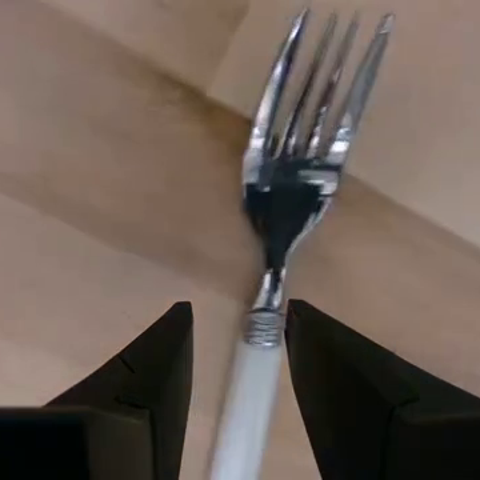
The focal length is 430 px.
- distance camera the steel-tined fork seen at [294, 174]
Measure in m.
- 0.103m
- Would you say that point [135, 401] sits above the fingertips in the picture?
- no
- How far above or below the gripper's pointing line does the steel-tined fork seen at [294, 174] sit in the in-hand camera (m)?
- up: 0.035m
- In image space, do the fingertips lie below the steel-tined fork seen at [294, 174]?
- yes
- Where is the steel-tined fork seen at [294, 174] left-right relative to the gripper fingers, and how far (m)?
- right: 0.011m
